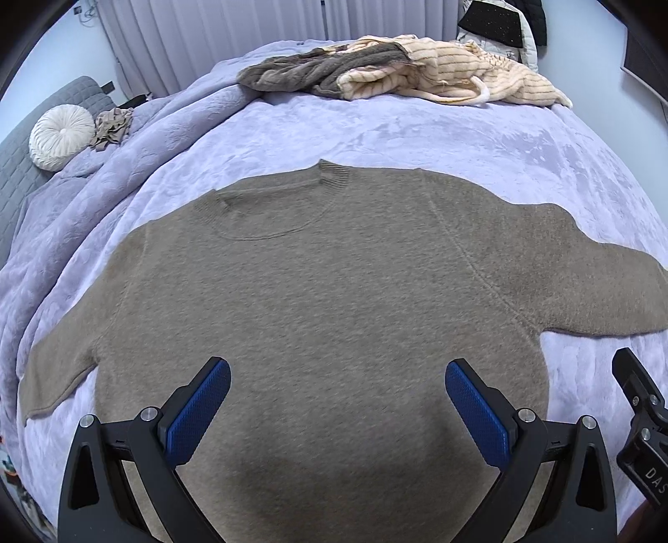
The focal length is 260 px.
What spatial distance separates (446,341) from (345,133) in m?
0.284

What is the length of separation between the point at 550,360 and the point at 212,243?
326 millimetres

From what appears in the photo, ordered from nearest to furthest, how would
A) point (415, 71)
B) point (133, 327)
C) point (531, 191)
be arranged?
point (133, 327) → point (531, 191) → point (415, 71)

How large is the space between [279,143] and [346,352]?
29.5 cm

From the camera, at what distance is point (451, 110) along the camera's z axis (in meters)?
0.318

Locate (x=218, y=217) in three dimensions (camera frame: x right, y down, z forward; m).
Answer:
(-0.126, -0.073, 0.250)

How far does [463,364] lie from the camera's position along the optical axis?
0.325 feet

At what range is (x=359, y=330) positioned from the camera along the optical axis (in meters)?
0.183

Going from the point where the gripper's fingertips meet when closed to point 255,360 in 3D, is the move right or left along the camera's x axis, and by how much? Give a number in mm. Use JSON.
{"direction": "left", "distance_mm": 59}

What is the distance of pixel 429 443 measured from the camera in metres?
0.132

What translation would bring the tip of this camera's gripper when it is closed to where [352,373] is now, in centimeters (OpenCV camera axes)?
(1.1, 2.4, 3.5)

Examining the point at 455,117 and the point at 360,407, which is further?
the point at 455,117

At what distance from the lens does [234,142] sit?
0.337 metres

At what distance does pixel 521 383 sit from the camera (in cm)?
13.9

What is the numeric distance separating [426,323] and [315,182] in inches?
7.20

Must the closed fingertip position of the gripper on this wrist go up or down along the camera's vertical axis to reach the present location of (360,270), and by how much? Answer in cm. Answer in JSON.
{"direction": "up", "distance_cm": 4.8}

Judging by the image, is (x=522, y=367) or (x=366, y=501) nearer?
(x=366, y=501)

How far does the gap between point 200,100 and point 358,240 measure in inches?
19.77

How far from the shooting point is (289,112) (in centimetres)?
38.2

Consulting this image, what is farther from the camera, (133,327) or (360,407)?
(133,327)

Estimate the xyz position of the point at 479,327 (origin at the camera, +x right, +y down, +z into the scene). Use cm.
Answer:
(10.6, 3.1, 16.9)

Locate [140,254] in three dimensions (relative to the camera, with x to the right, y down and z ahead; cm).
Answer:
(-23.4, -3.7, 24.2)

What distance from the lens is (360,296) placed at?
197 mm

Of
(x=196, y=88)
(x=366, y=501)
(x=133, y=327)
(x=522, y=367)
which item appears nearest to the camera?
(x=366, y=501)

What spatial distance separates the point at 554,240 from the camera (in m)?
0.179

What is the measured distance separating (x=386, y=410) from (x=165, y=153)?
523 mm

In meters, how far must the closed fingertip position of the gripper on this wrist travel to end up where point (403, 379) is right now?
0.060
